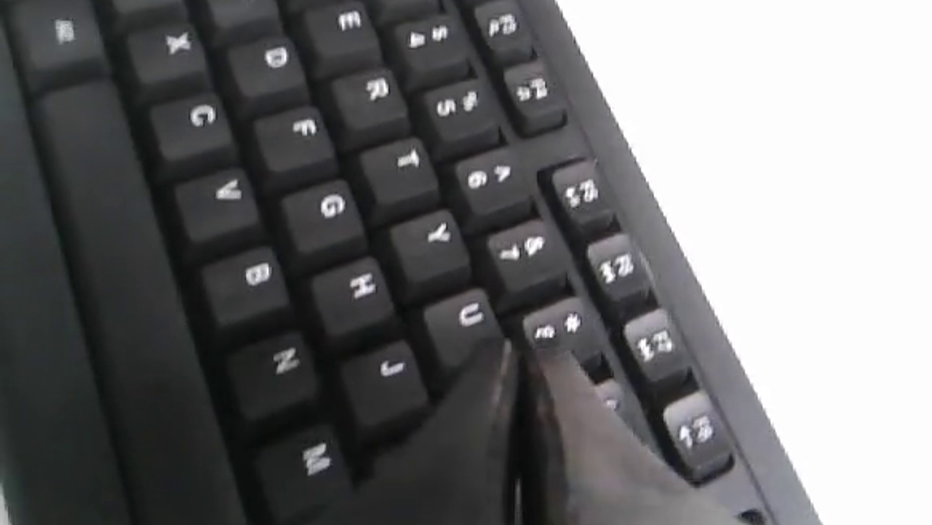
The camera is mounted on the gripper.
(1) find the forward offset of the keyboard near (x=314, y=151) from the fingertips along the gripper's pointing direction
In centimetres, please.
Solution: 7 cm
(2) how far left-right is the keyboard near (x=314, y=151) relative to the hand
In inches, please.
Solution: left by 2 in
